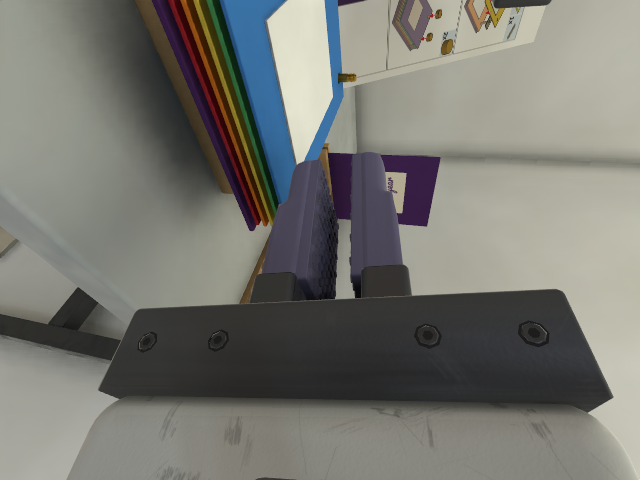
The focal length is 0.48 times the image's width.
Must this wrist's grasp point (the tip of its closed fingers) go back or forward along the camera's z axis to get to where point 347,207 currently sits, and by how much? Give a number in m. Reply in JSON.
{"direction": "forward", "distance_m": 0.333}

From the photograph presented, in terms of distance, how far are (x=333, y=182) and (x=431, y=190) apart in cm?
12.6

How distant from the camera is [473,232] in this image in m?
0.59

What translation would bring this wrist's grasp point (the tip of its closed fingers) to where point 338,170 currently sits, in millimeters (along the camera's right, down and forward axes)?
(14, -72, 286)

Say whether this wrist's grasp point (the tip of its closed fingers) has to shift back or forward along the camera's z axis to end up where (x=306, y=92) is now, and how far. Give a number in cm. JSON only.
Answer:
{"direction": "forward", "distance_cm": 4.4}

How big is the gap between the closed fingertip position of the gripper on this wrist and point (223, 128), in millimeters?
59

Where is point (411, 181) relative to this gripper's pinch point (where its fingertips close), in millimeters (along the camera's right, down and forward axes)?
(105, -55, 272)

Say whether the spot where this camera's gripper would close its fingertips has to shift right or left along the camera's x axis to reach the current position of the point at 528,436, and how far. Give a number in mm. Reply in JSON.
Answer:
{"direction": "right", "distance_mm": 21}

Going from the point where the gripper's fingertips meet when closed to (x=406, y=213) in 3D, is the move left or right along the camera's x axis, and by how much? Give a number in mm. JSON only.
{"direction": "right", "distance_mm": 110}

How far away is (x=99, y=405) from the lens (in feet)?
1.54

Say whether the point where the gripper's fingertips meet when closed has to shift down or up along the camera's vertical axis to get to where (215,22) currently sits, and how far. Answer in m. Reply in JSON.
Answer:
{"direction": "up", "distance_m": 0.052}

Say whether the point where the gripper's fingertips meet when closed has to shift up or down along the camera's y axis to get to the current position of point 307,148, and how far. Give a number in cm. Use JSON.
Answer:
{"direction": "up", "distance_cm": 3.5}

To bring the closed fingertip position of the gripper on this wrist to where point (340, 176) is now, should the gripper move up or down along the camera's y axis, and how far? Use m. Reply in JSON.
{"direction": "up", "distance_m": 0.065}

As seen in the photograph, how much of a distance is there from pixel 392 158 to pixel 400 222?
110 millimetres

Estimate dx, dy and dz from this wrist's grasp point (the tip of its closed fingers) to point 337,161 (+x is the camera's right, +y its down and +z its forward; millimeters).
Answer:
(12, -81, 275)

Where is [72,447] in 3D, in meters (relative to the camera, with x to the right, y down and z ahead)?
(-0.336, 0.282, 0.436)

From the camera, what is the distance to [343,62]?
1.211 ft

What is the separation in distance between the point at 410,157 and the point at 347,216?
13.5 cm

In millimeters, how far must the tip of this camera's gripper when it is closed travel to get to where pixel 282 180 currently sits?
42

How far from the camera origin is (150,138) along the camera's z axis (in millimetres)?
157
